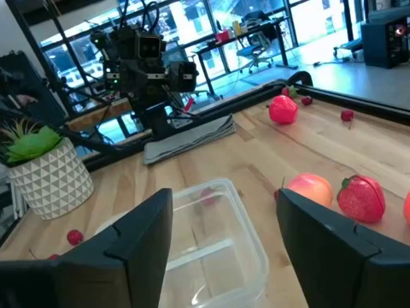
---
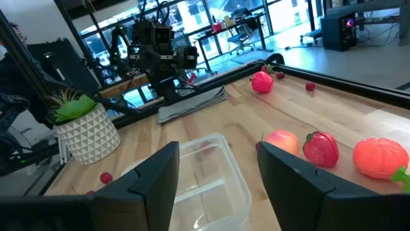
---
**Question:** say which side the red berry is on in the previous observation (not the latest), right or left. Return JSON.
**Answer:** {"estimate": "left"}

